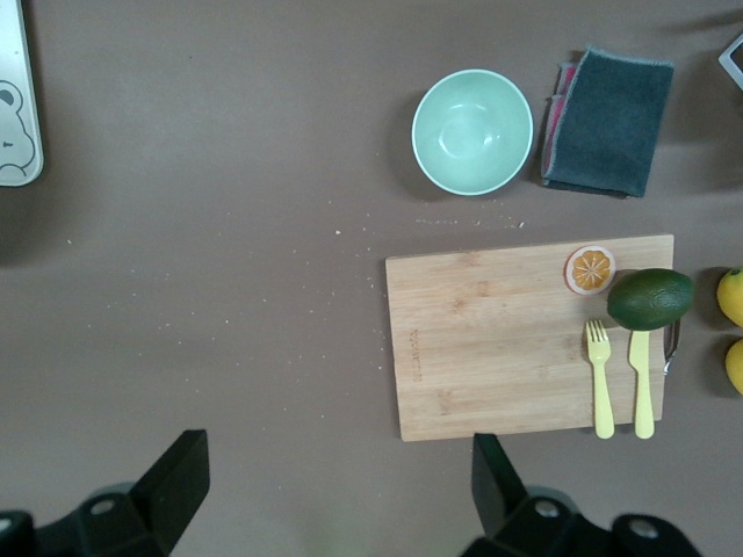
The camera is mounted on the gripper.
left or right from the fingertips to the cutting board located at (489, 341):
Right
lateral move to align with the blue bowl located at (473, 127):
Right 11.9 cm
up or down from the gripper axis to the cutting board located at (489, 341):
Down
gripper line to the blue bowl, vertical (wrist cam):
Up 18.6 cm
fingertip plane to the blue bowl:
33.9 cm
